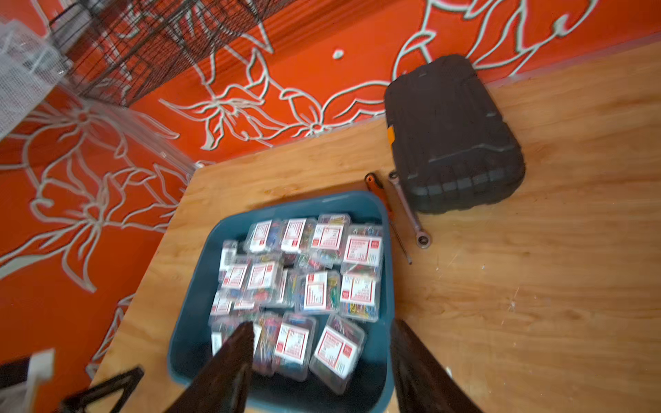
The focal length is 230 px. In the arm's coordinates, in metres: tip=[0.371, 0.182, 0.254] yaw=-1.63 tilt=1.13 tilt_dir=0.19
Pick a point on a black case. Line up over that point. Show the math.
Black case: pixel (460, 165)
Spot straight below the gripper: (420, 360)
Error right in the image ≈ 0.097 m
Error up in the image ≈ 0.186 m
Image right, in the arm's axes = (cos(yaw), sin(yaw)) = (cos(-1.63), sin(-1.63)) = (-0.059, -0.998)
Image up, in the arm's axes = (-sin(yaw), cos(yaw)) = (0.998, -0.059)
Move = error right × image right + error up × image up = 0.097 × (-0.059, -0.998) + 0.186 × (0.998, -0.059) = (0.180, -0.108) m
Target = tip + move = (0.371, 0.182) + (0.180, -0.108) = (0.551, 0.074) m
Length of the move = √(0.180² + (-0.108)²) = 0.210 m
Already lined up (within 0.02 m)? 0.210 ≥ 0.02, so no
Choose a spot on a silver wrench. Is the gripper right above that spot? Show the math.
Silver wrench: pixel (423, 238)
Spot straight below the gripper: (420, 360)
Error right in the image ≈ 0.034 m
Error up in the image ≈ 0.137 m
Image right, in the arm's axes = (cos(yaw), sin(yaw)) = (cos(-1.63), sin(-1.63)) = (-0.059, -0.998)
Image up, in the arm's axes = (-sin(yaw), cos(yaw)) = (0.998, -0.059)
Move = error right × image right + error up × image up = 0.034 × (-0.059, -0.998) + 0.137 × (0.998, -0.059) = (0.135, -0.042) m
Target = tip + move = (0.371, 0.182) + (0.135, -0.042) = (0.506, 0.140) m
Length of the move = √(0.135² + (-0.042)²) = 0.141 m
Lined up (within 0.02 m)? 0.141 ≥ 0.02, so no
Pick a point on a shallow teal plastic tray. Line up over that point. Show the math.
Shallow teal plastic tray: pixel (276, 393)
Spot straight below the gripper: (420, 360)
Error right in the image ≈ -0.175 m
Error up in the image ≈ -0.032 m
Image right, in the arm's axes = (cos(yaw), sin(yaw)) = (cos(-1.63), sin(-1.63)) = (-0.059, -0.998)
Image up, in the arm's axes = (-sin(yaw), cos(yaw)) = (0.998, -0.059)
Move = error right × image right + error up × image up = -0.175 × (-0.059, -0.998) + (-0.032) × (0.998, -0.059) = (-0.022, 0.177) m
Target = tip + move = (0.371, 0.182) + (-0.022, 0.177) = (0.349, 0.359) m
Length of the move = √((-0.022)² + 0.177²) = 0.178 m
Already lined up (within 0.02 m)? 0.178 ≥ 0.02, so no
